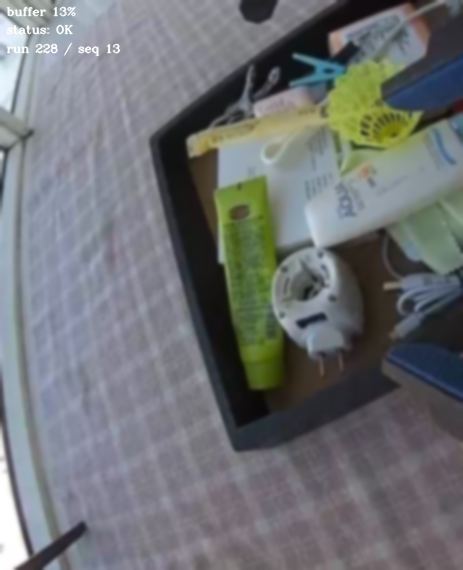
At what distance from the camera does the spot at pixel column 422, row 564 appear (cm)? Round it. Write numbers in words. Twenty-two centimetres.
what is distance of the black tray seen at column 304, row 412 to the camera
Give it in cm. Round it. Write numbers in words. Twenty-five centimetres.
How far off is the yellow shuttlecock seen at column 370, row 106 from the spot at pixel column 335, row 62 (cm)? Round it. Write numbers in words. Ten centimetres.
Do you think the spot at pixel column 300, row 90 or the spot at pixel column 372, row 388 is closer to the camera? The spot at pixel column 372, row 388.
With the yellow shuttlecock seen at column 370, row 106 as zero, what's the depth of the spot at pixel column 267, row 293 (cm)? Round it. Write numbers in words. Seven centimetres.
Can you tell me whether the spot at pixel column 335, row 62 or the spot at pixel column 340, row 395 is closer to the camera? The spot at pixel column 340, row 395.
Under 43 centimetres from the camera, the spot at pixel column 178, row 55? No.
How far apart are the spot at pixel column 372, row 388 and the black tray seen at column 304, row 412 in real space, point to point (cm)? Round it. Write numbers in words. Four centimetres.
